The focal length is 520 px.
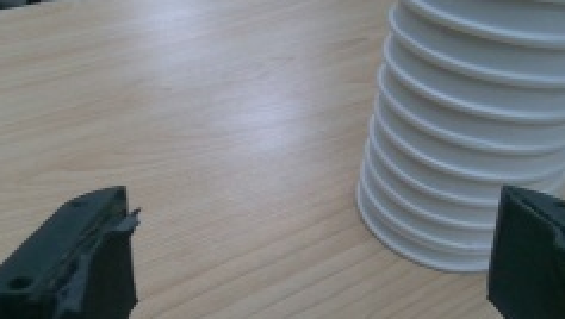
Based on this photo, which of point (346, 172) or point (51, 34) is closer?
point (346, 172)

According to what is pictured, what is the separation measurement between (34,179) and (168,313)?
11.6 centimetres

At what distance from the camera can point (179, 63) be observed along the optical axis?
378mm

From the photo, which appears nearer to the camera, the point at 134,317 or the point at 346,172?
the point at 134,317

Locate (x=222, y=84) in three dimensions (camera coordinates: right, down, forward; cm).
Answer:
(-4.2, -5.1, 35.8)

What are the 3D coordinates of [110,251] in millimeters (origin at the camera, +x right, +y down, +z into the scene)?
(-29, 15, 84)

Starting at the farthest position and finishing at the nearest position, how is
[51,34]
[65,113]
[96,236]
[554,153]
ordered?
[51,34]
[65,113]
[554,153]
[96,236]

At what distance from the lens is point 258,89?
0.357 meters

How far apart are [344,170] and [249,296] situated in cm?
10.2

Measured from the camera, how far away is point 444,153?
207 millimetres

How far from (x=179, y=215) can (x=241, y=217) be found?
0.031 meters

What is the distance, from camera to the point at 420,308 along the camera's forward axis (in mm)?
222

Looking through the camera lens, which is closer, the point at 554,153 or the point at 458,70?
the point at 458,70

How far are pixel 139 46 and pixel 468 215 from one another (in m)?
0.279

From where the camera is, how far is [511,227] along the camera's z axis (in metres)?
0.095

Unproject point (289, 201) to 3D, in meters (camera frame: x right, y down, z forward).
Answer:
(0.003, 0.022, 0.269)

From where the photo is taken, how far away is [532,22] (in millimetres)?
171

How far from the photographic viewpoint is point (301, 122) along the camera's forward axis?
327mm

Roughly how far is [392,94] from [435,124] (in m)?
0.025

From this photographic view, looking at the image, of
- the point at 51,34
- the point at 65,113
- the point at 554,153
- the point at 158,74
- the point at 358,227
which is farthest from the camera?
the point at 51,34

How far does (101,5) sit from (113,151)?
0.702 feet

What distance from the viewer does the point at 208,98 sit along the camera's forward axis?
342 millimetres

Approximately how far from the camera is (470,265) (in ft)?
0.771
